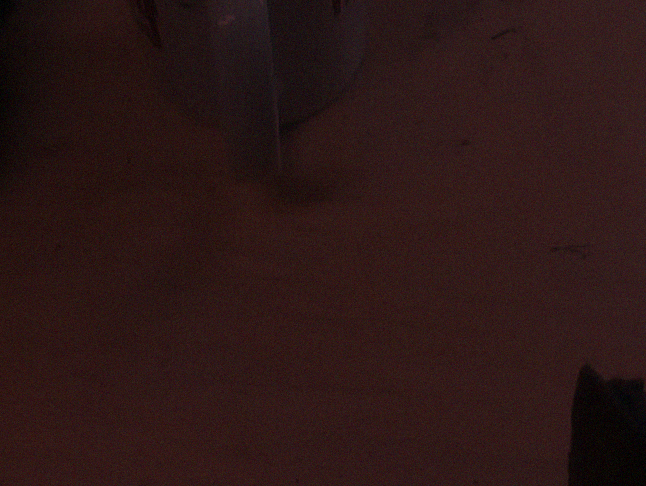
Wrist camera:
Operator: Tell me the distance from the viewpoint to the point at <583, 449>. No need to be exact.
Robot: About 4 inches.
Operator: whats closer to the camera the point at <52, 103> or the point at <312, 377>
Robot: The point at <312, 377>.
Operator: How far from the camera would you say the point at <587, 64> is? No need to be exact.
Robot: About 14 inches.
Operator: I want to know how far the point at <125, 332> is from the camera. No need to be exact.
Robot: About 12 inches.
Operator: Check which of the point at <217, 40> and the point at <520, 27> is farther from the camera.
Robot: The point at <520, 27>.
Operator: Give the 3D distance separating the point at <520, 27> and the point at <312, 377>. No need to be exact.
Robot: About 6 inches.
